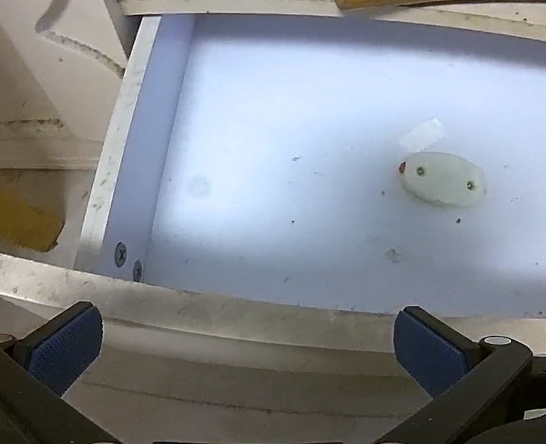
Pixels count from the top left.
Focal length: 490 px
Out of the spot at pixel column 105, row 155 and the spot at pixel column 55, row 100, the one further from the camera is the spot at pixel column 55, row 100.
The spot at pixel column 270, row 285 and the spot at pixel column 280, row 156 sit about 83 mm from each other.
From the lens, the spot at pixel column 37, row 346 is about 98 mm away.
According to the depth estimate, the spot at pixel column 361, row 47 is 339 mm from the camera.
